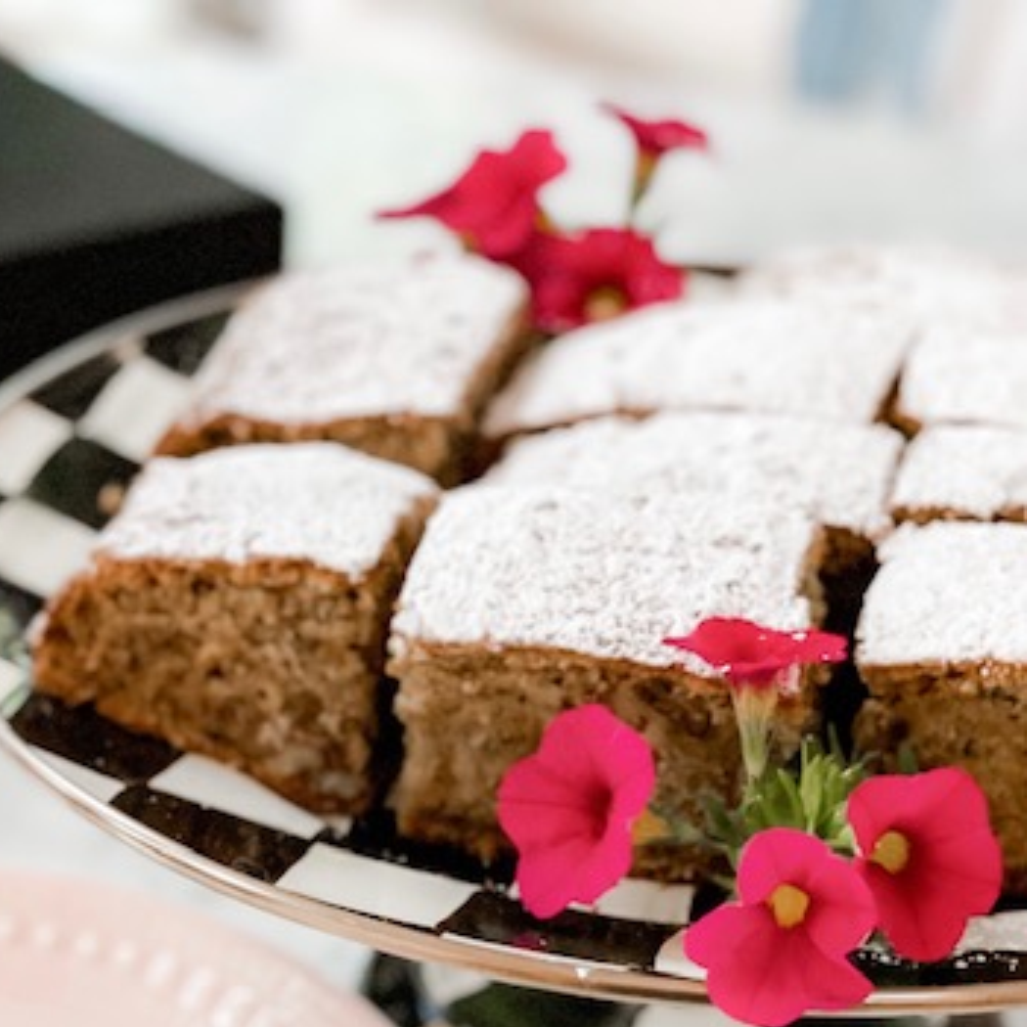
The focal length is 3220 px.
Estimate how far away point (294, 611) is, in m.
0.742
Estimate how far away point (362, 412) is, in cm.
82.0
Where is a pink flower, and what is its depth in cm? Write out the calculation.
Location: (576, 808)
Endpoints: (541, 916), (605, 708)
Size in pixels = √((605 − 541)² + (916 − 708)²) = 218 px
Actual size ≈ 4.6 cm
Distance = focal length × actual size ÷ size in pixels = 3220 × 4.6 ÷ 218 = 67.9 cm
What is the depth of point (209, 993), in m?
0.774
